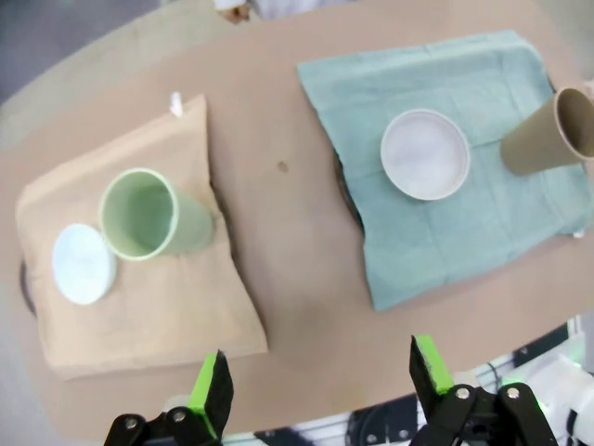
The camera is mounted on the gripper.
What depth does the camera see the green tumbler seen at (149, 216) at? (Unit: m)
0.380 meters
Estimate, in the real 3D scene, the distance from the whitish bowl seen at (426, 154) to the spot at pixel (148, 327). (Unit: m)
0.437 meters
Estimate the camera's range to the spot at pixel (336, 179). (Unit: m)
0.451 meters
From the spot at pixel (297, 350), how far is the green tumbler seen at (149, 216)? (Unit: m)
0.262 meters
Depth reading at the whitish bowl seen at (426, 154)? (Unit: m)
0.410 meters
